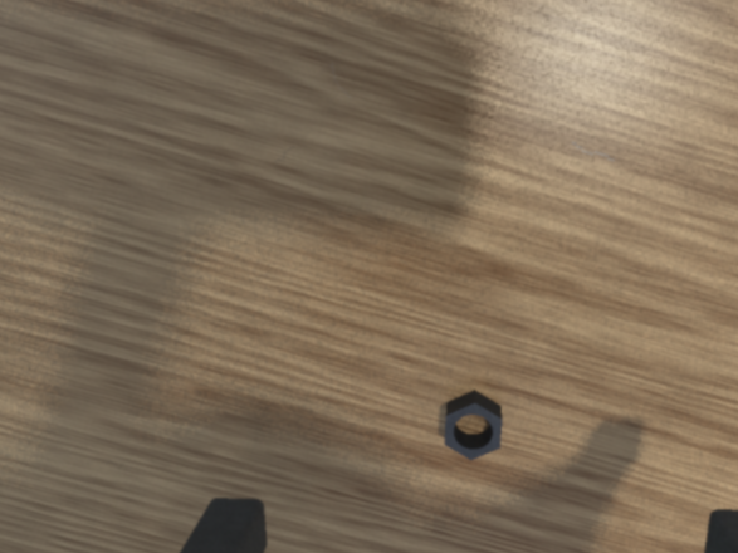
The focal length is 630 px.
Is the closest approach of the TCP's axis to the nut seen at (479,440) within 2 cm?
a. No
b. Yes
b
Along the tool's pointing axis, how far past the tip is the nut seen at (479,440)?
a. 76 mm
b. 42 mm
b
